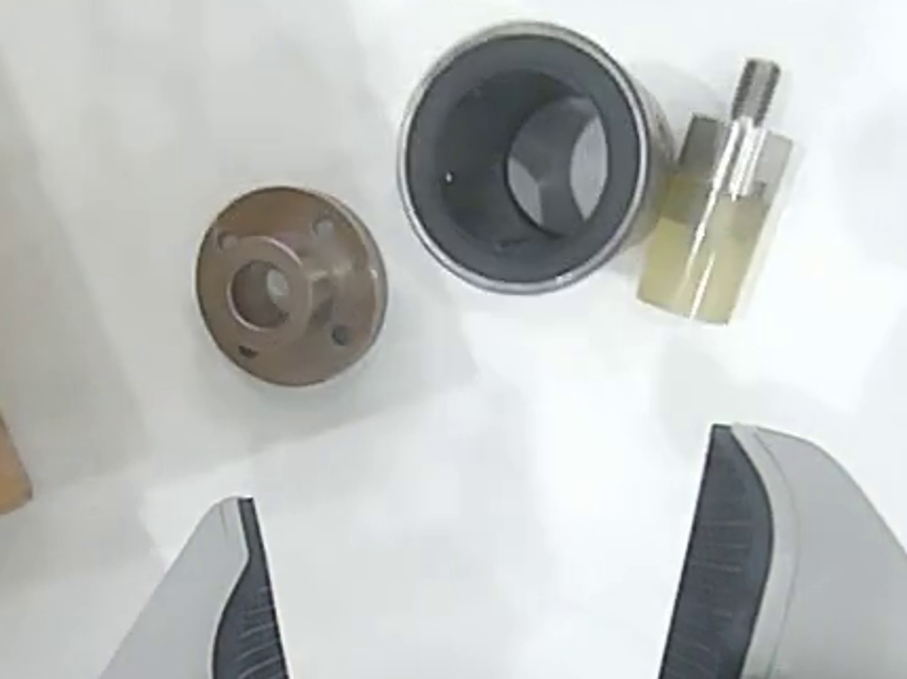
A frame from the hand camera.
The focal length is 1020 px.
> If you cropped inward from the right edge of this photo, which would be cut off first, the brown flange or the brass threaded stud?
the brass threaded stud
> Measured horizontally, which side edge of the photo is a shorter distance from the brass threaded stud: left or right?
right
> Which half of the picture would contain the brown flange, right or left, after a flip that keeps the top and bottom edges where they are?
right
